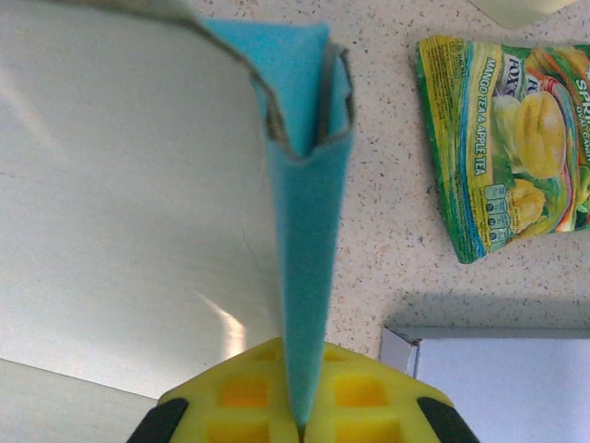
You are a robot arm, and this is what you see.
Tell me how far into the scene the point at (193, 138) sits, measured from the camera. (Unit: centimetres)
Maybe 18.5 centimetres.

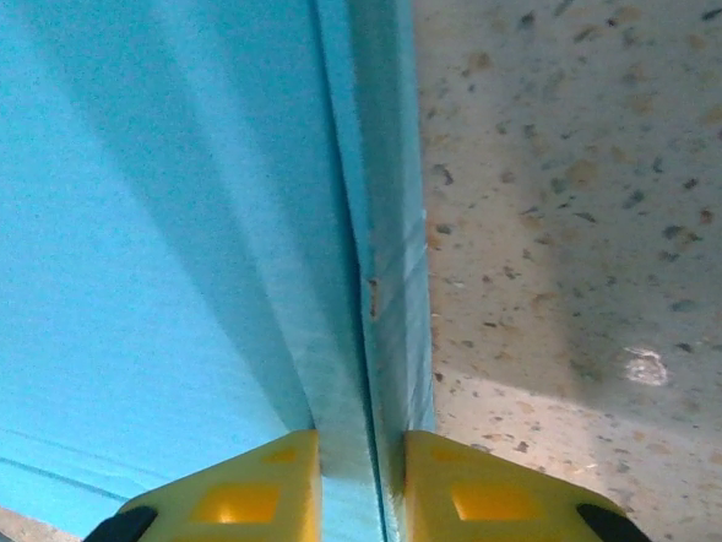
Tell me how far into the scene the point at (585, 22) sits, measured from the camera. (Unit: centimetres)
Maybe 7.0 centimetres.

